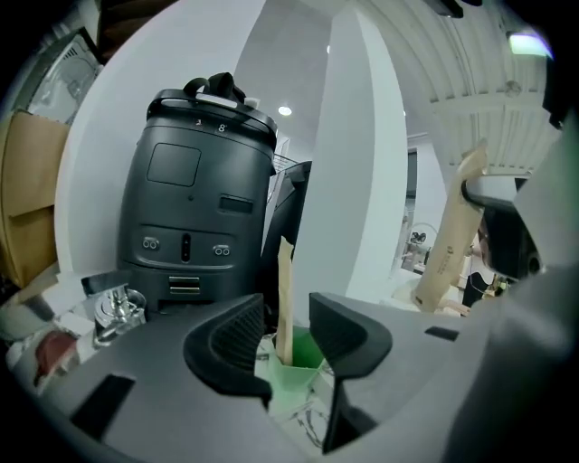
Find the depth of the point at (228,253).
About 43.9 centimeters.
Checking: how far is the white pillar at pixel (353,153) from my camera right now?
About 28.0 centimeters.
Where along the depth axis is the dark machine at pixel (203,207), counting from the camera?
About 37.7 centimeters.
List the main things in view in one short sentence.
There is a large dark machine-like object, a green container with a light-brown stick in it, a white pillar, a cardboard box, a shiny metallic object and black gripper fingers.
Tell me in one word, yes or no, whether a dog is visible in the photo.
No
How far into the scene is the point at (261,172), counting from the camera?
About 47.7 centimeters.
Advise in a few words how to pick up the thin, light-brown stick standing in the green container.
Grip it gently and lift straight up.
